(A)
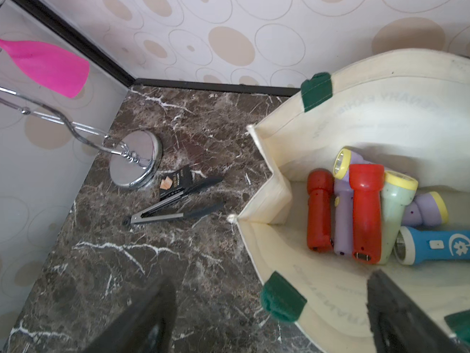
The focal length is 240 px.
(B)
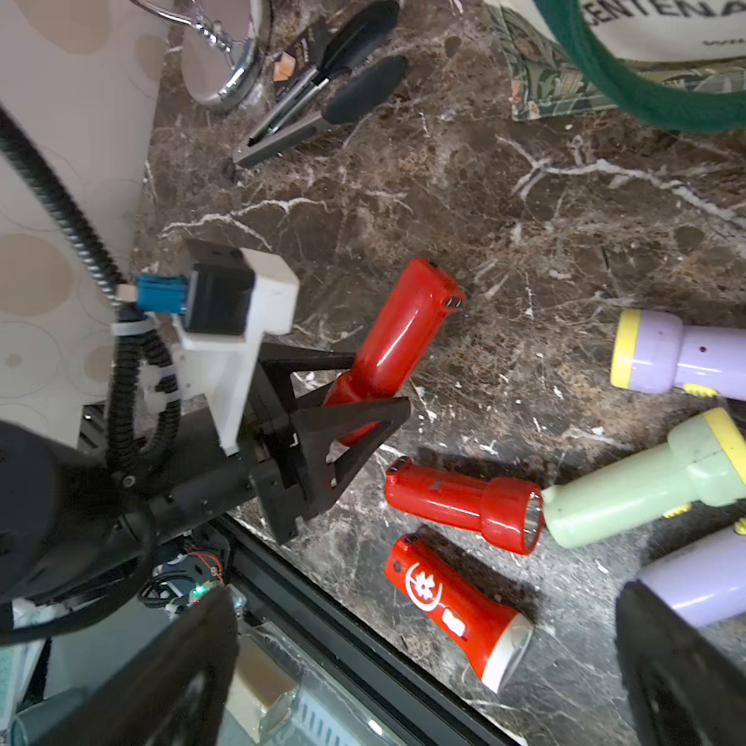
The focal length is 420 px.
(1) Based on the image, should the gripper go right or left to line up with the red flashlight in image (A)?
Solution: right
